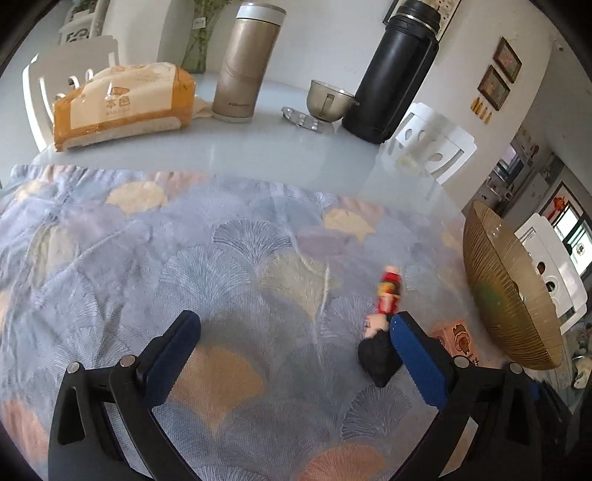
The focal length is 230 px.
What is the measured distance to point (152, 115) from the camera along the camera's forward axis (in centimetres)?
20.1

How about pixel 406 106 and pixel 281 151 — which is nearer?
pixel 281 151

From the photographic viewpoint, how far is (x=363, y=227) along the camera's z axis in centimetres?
22.1

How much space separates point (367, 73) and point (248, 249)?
1.596 feet

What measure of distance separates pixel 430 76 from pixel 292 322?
116.6 cm

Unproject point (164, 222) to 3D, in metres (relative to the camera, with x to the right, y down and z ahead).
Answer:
(-0.094, -0.018, 0.147)

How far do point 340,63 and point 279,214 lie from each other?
0.850 metres

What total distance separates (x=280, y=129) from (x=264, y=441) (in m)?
0.384

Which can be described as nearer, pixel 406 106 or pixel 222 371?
pixel 222 371

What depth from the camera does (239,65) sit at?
240 millimetres

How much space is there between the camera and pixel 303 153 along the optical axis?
294 mm

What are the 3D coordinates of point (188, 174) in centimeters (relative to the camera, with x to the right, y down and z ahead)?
(-9.7, -6.8, 18.9)

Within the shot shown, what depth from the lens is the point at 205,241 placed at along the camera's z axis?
5.88 inches

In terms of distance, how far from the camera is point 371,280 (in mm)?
177

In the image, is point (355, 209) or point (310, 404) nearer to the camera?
point (310, 404)

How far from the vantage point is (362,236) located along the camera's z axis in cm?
21.0

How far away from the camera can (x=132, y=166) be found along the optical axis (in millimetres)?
174

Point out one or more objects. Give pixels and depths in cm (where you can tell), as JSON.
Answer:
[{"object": "black flask", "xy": [392, 74], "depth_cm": 33.5}, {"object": "patterned cloth", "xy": [221, 259], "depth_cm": 14.5}, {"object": "white table", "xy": [258, 147], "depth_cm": 26.7}, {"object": "glass cup", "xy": [327, 100]}, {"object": "tan flask", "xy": [244, 62], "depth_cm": 23.8}, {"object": "small doll", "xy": [387, 296], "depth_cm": 14.0}]
